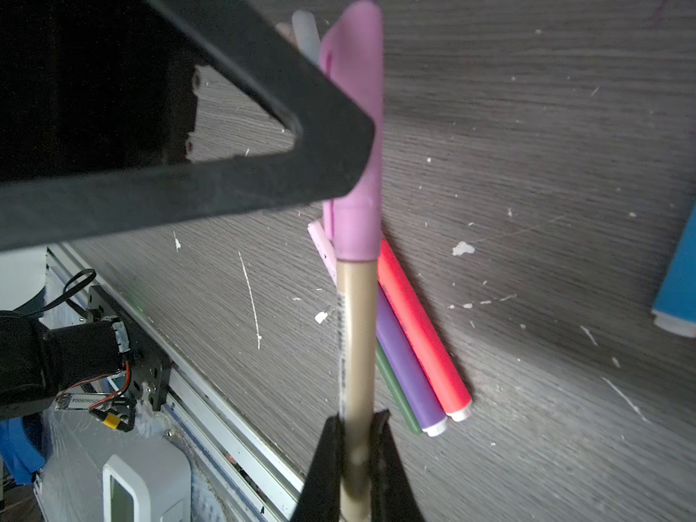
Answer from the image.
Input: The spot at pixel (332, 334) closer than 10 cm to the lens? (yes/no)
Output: No.
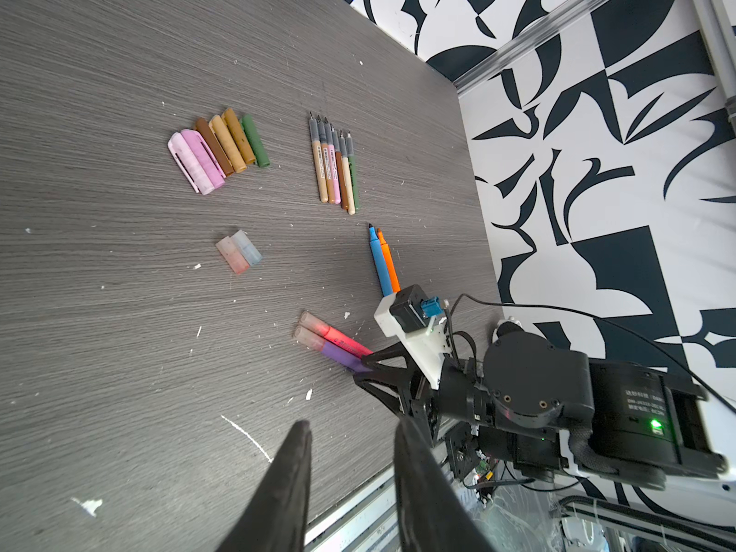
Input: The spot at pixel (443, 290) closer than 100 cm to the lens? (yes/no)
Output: Yes.
